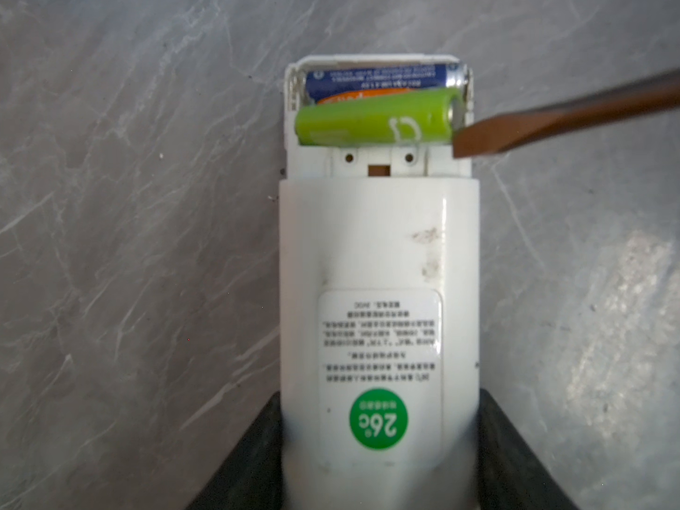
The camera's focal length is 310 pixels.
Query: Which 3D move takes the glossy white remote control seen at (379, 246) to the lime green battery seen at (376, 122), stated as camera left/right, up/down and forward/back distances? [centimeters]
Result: Left: 0.1 centimeters / up: 2.9 centimeters / back: 0.1 centimeters.
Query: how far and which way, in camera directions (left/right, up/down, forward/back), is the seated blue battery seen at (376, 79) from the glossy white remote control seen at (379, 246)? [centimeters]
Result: Left: 0.1 centimeters / up: 4.2 centimeters / forward: 0.5 centimeters.
